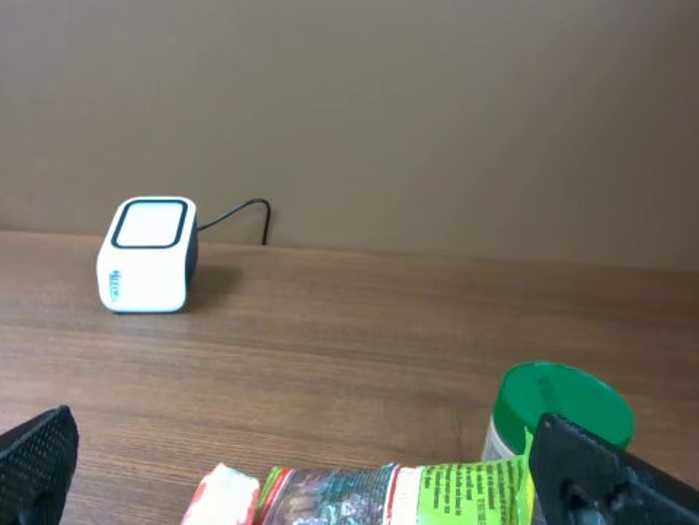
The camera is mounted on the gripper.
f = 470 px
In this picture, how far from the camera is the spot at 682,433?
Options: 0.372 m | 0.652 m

0.372 m

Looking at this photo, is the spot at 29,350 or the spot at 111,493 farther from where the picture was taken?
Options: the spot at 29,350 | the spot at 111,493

the spot at 29,350

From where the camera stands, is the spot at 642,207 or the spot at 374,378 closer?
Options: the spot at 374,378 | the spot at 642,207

the spot at 374,378

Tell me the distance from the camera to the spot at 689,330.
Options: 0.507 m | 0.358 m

0.507 m

